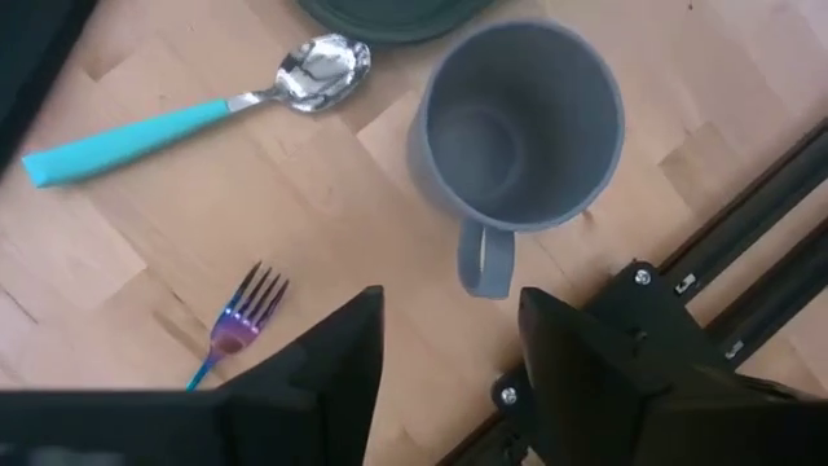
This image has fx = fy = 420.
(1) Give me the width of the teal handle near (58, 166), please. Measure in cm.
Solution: 1.8
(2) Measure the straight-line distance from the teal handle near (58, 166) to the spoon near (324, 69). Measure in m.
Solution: 0.147
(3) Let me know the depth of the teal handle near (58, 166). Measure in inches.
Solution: 8.5
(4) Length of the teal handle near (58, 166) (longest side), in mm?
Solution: 104
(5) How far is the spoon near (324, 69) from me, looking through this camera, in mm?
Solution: 230
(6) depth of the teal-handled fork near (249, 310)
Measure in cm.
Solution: 23.8
